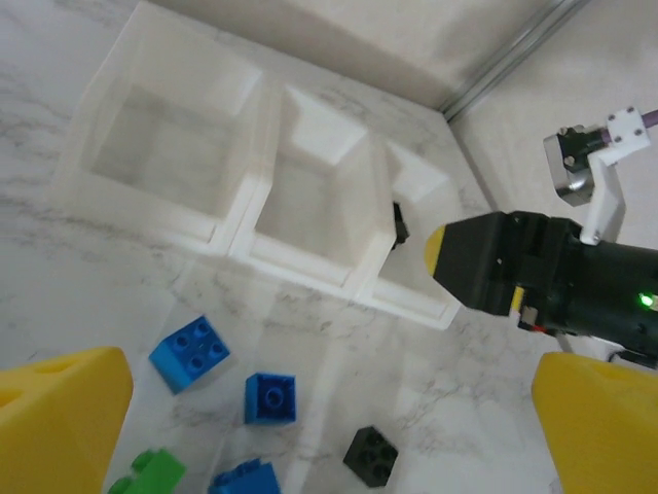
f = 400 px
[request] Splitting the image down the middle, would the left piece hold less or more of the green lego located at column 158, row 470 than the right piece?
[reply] more
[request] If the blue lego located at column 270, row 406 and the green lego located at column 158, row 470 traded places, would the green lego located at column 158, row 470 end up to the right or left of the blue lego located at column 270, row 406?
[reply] right
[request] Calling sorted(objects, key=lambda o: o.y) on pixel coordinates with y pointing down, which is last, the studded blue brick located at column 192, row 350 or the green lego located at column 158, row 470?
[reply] the green lego
